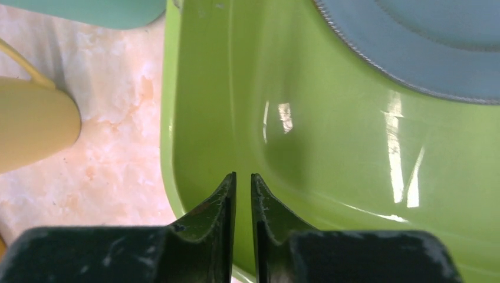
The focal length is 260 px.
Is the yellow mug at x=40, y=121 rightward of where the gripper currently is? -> no
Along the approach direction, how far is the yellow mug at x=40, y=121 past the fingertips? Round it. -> 0.07 m
